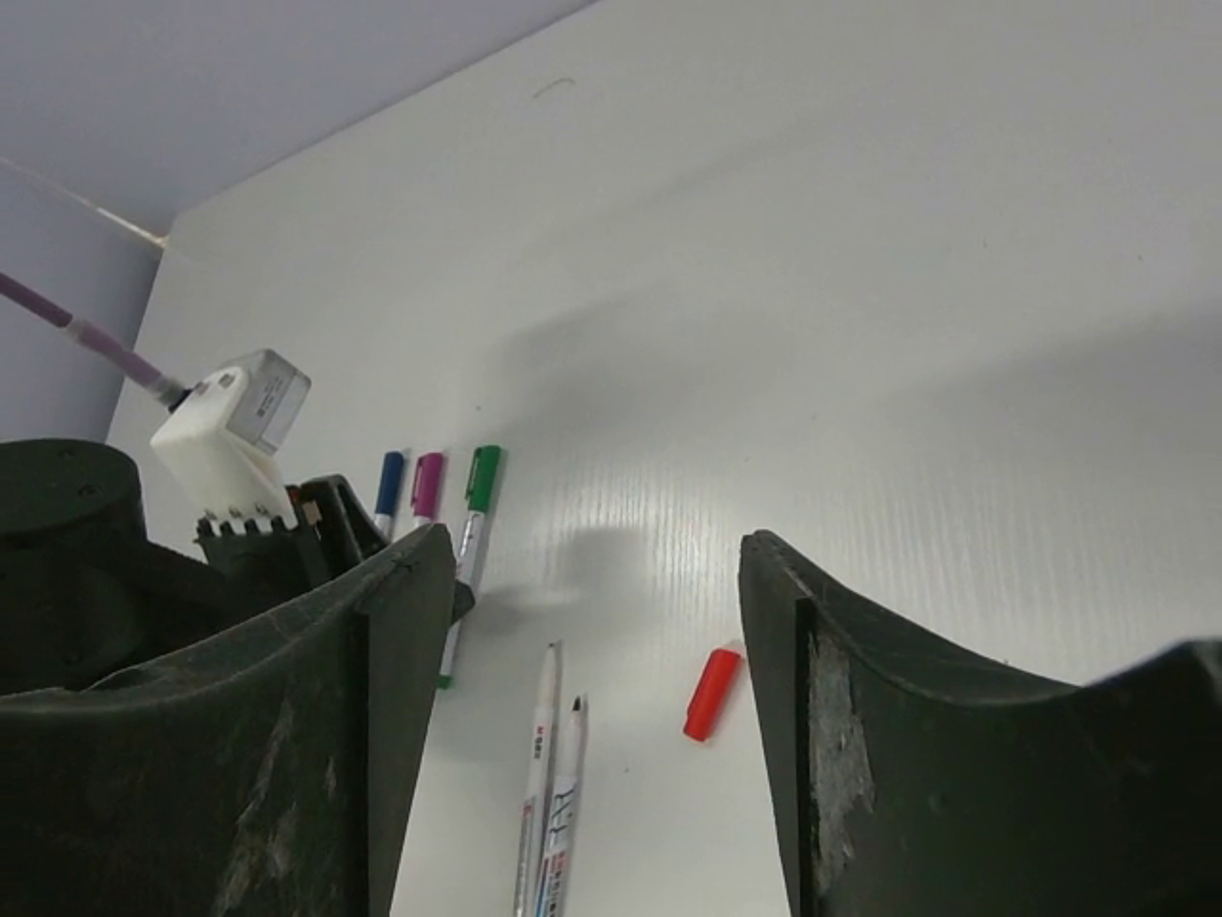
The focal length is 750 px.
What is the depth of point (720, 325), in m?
0.403
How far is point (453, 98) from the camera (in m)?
0.605
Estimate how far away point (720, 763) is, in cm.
32.6
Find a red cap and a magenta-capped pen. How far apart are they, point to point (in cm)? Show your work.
Red cap: at (722, 663), depth ≈ 33.2 cm
Magenta-capped pen: at (426, 486), depth ≈ 46.1 cm
Gap in the image plane ≈ 18.0 cm
Depth gap = 46.1 - 33.2 = 12.9 cm
Distance = sqrt(gap in the image plane^2 + depth gap^2) = sqrt(18.0^2 + 12.9^2) = 22.1 cm
